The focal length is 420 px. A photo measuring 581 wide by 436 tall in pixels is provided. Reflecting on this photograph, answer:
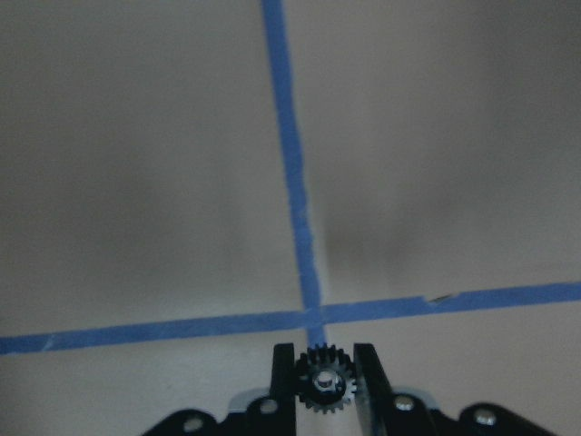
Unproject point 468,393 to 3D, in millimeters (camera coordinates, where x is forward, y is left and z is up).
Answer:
(213, -89, -89)

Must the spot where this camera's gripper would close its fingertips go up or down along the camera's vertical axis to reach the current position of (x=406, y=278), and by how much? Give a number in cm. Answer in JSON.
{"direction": "up", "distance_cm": 2.8}

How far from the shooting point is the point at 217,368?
0.713ft

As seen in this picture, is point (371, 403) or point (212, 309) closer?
point (371, 403)

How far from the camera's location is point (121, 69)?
0.649 feet

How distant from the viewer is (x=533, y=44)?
18.7cm

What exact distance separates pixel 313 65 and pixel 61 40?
0.12 metres

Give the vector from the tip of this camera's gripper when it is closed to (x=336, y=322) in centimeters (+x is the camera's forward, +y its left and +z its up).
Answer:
(5.0, -1.0, 0.6)

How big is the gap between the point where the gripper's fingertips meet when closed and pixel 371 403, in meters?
0.04

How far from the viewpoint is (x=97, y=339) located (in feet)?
0.72

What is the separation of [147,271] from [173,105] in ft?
0.27

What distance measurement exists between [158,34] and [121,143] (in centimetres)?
5.4

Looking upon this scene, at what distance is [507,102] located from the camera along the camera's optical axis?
0.19m

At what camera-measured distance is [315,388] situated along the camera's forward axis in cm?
14.5

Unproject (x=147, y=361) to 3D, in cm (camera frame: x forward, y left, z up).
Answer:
(21.9, 7.5, -7.5)

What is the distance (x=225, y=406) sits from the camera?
22.1 centimetres

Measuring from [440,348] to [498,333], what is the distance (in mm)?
29

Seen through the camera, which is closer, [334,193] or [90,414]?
[334,193]

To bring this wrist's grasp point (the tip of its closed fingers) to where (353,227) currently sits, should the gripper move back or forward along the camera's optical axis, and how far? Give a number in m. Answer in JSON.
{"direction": "forward", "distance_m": 0.043}

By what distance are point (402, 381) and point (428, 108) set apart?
0.13 m

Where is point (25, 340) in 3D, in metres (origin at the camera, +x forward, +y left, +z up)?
(0.221, 0.140, -0.064)

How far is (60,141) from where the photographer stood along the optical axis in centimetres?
20.4

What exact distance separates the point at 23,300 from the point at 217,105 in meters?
0.14

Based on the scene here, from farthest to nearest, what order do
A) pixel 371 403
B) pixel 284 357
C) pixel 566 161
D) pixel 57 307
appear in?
1. pixel 57 307
2. pixel 566 161
3. pixel 284 357
4. pixel 371 403

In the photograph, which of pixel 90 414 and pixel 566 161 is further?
pixel 90 414

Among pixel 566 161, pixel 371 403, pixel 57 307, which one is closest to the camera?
pixel 371 403

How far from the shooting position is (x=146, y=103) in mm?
199
